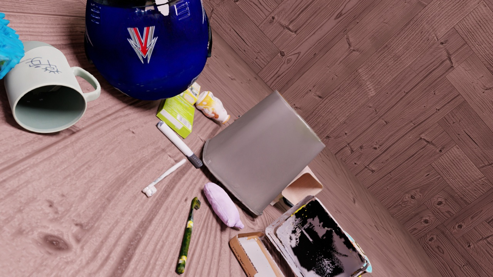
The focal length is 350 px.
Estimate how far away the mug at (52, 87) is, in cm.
47.9
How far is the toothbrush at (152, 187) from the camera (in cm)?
62.9
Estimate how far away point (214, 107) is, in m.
1.018
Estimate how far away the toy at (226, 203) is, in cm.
68.0
